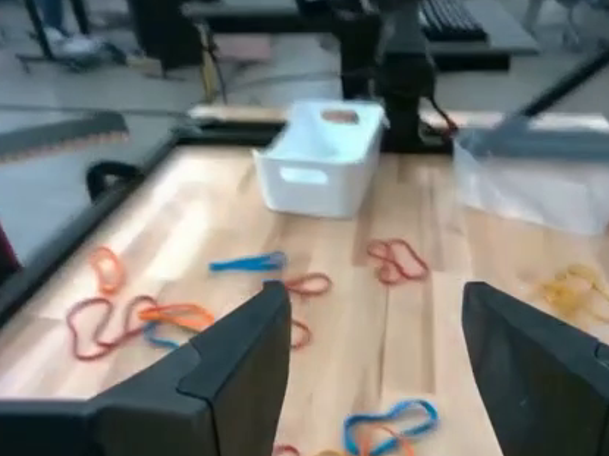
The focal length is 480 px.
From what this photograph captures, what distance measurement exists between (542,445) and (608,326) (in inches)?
16.66

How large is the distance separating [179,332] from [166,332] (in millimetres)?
13

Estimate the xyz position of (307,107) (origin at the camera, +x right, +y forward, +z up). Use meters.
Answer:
(0.005, 0.712, 0.181)

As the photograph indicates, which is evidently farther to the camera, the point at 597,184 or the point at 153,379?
the point at 597,184

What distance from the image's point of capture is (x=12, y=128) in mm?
3200

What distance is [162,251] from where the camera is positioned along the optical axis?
558 millimetres

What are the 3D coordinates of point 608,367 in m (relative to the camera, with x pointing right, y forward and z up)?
(0.043, 0.064, -0.020)

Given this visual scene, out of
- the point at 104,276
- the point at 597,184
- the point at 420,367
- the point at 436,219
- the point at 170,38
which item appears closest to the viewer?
the point at 420,367

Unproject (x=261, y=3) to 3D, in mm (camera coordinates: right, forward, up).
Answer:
(-93, 1049, 498)

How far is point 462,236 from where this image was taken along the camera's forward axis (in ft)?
1.78

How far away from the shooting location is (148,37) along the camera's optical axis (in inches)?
145.96

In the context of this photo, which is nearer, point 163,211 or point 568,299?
point 568,299

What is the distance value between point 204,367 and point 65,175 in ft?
9.31

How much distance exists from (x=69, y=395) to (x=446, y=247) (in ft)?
1.29

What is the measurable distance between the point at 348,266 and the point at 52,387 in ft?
0.96

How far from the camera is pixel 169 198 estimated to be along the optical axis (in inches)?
25.85

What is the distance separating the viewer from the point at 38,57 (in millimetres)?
4405

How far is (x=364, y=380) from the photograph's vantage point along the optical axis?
39.1cm

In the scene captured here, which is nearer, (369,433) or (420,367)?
(369,433)

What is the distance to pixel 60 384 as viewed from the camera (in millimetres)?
411

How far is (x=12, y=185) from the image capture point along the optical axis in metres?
2.54

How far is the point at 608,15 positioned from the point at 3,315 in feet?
13.76

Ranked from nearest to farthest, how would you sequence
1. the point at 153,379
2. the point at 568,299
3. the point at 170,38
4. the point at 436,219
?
the point at 153,379 < the point at 568,299 < the point at 436,219 < the point at 170,38
